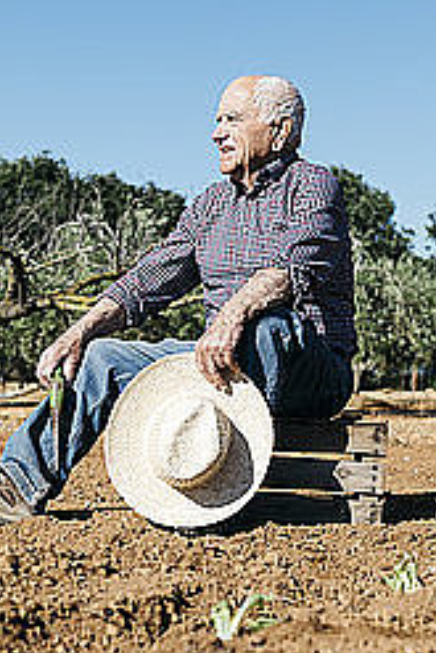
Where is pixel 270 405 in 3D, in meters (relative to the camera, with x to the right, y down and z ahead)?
(0.20, 0.30, 4.66)

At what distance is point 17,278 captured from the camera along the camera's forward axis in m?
13.9

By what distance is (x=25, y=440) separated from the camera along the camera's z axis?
4.70 meters

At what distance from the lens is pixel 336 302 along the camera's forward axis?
4773 millimetres

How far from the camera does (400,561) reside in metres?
4.07

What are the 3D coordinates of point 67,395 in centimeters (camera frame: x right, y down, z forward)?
(-59, 27, 471)

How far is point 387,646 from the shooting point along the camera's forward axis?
2669 mm

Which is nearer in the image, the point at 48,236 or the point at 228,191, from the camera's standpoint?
the point at 228,191

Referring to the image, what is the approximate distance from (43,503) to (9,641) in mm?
2030

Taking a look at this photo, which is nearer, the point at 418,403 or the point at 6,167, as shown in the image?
the point at 418,403

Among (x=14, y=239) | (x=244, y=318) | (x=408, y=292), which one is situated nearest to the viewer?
(x=244, y=318)

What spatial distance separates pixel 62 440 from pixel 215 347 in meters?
0.75

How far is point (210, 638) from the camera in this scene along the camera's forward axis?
2.76 m

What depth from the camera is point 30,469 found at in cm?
469

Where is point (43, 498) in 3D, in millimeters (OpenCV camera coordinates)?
(-682, 672, 4706)

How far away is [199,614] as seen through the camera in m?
3.13

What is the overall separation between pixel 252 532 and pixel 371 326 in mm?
18398

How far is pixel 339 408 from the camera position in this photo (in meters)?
5.04

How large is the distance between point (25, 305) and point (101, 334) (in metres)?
9.28

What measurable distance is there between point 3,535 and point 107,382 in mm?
727

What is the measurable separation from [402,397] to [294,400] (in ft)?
56.9

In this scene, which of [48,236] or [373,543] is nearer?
[373,543]

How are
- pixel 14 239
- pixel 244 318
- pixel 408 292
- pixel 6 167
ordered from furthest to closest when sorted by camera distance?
1. pixel 6 167
2. pixel 408 292
3. pixel 14 239
4. pixel 244 318
